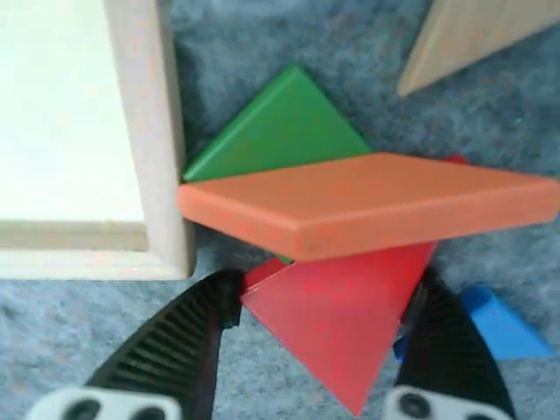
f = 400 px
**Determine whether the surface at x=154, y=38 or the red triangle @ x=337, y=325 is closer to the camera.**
The surface at x=154, y=38.

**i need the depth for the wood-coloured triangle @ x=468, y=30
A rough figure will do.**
Approximately 8 centimeters.

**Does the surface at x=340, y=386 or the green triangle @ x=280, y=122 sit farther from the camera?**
The surface at x=340, y=386.

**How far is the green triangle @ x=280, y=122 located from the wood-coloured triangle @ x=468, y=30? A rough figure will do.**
Approximately 4 centimeters.

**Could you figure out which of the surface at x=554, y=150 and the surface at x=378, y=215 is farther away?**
The surface at x=554, y=150.

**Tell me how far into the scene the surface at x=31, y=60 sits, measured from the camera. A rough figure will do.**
Approximately 8 centimeters.

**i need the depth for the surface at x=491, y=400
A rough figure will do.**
Approximately 7 centimeters.

